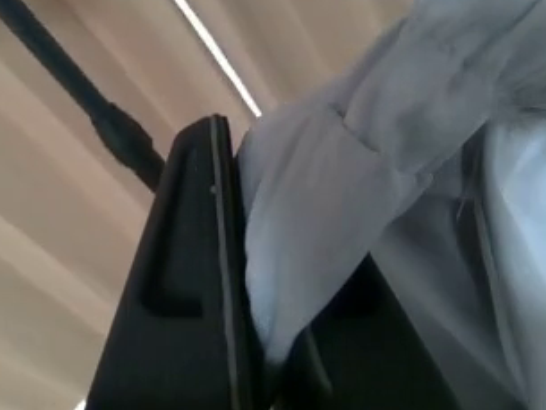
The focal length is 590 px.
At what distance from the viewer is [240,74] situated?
0.720 meters

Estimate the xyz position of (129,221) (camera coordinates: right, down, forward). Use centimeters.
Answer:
(-20.8, 2.2, 82.2)

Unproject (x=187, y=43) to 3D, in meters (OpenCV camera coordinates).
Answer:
(-0.099, -0.184, 0.645)

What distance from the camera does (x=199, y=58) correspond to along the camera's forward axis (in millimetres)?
668

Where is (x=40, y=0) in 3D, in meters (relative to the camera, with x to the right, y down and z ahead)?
(-0.246, -0.217, 0.576)

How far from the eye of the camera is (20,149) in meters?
0.667

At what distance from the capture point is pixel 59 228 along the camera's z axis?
784mm

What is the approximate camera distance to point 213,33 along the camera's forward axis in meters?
0.665

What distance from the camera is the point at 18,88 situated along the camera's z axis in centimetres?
62.5

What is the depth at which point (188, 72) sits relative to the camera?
26.65 inches

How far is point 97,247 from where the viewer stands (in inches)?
32.71

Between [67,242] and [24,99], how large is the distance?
247 millimetres

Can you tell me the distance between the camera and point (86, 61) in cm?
64.8
